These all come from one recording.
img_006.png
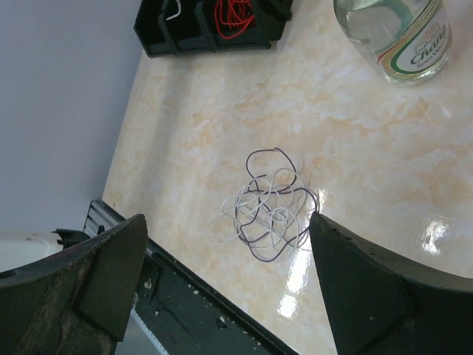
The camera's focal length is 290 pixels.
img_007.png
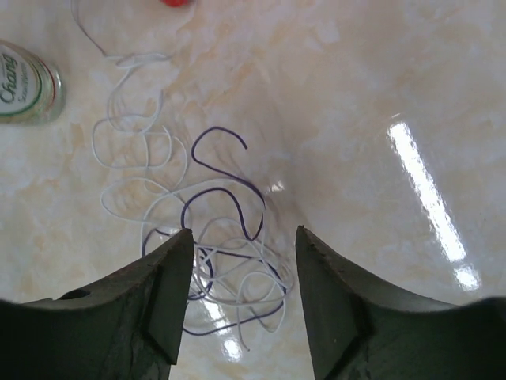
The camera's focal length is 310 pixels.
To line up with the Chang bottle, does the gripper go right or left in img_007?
left
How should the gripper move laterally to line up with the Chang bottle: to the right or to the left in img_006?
right
